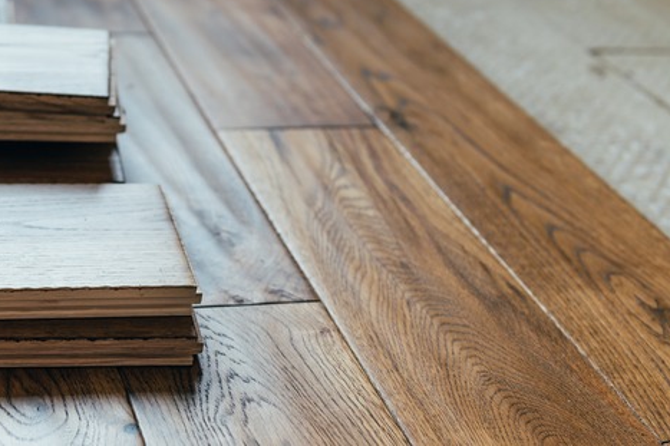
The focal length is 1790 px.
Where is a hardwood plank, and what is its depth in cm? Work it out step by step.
Position in the image: (200, 184)
Edges: (119, 40), (269, 299)
Apparent size = sqrt((269 - 119)^2 + (299 - 40)^2) = 299 px
Physical size: about 19.0 cm
Distance from the camera = focal length * physical size / apparent size = 1790 * 19.0 / 299 = 113.7 cm
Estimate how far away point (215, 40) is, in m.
1.361
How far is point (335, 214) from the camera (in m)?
1.126
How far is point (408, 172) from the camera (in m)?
1.185
